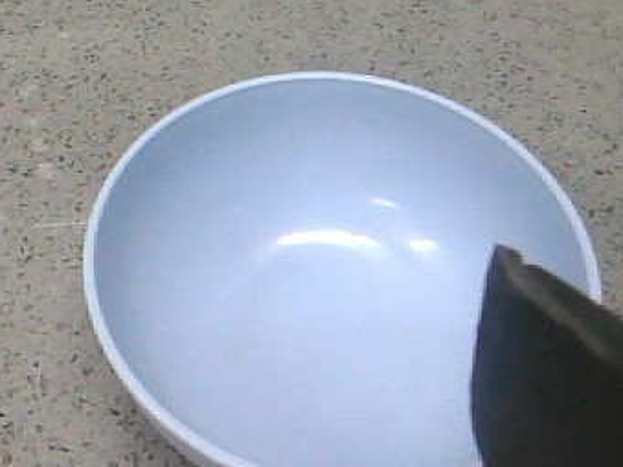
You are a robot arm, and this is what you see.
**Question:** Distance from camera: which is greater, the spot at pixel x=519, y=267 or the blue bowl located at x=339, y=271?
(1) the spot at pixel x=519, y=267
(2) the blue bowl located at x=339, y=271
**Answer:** (2)

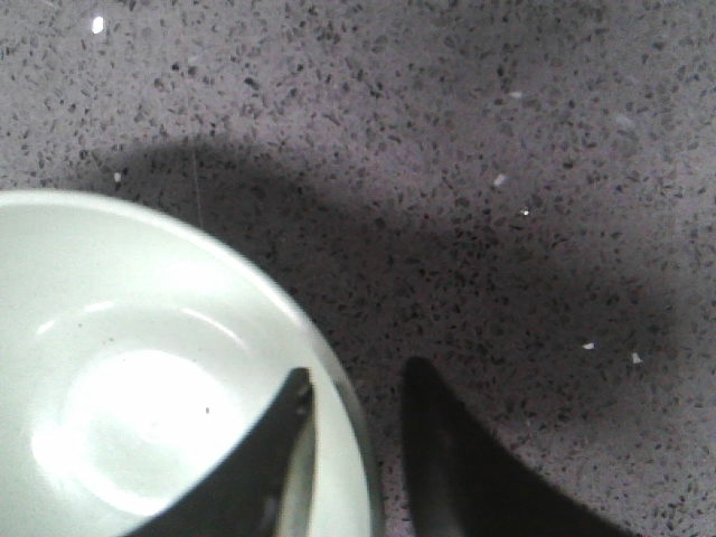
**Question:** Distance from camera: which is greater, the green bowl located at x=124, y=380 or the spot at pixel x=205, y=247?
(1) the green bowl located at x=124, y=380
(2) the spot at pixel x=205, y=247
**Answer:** (1)

